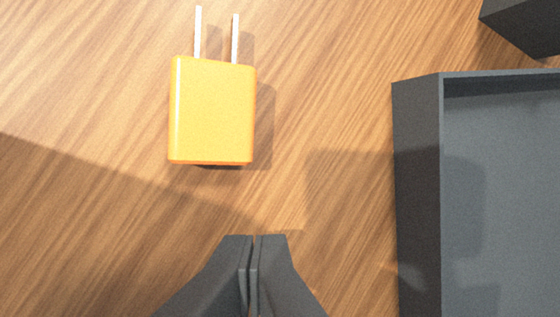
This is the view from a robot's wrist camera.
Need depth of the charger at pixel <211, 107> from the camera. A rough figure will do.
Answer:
Depth: 9 cm.
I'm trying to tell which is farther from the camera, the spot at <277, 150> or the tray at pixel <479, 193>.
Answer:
the tray at pixel <479, 193>
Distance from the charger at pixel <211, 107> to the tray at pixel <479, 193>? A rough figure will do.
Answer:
17 cm
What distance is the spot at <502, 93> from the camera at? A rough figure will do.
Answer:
The depth is 16 cm.
